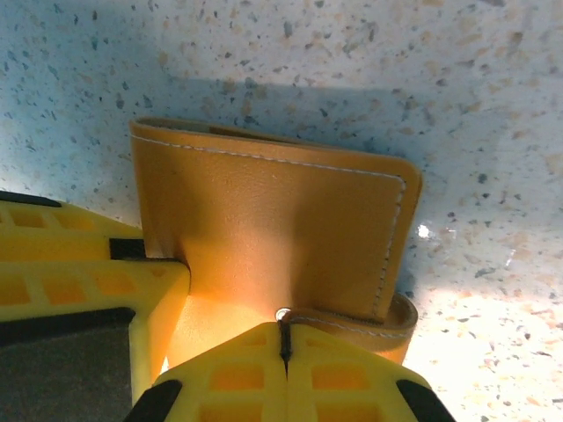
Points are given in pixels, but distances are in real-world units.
Can you estimate how far the spot at (496, 111) is from the spot at (68, 54)? A rough figure will do.
Answer: 12 cm
Of the spot at (496, 111) and the spot at (545, 401), which has the smaller depth?
Answer: the spot at (496, 111)
Straight-line distance, the spot at (120, 271) to the spot at (336, 94)? A rough figure will do.
Answer: 7 cm
Estimate how far the spot at (545, 401) lies from the spot at (195, 222) in the physical scene. A rough figure will do.
Answer: 12 cm
Need depth of the spot at (495, 297) from the camera. A rough figure will do.
Answer: 10 cm
For this image, determine the depth of the spot at (68, 54). A rough figure will do.
Answer: 10 cm
Given 20 cm, is the spot at (120, 271) nearer the camera than that? Return a boolean.
Answer: true
What's the range from the camera to the spot at (336, 94)? A rough figure will do.
Answer: 8 cm
